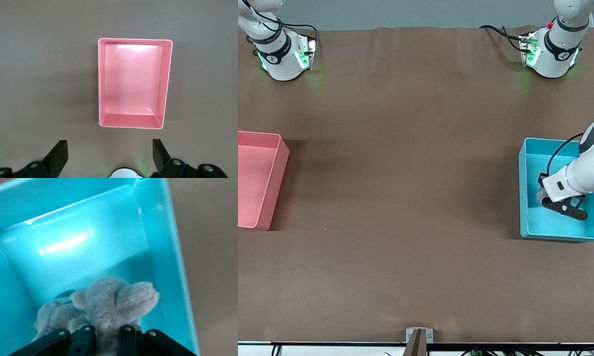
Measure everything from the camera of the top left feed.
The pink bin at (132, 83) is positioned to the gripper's right.
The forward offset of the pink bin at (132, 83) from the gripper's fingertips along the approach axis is 44 cm.
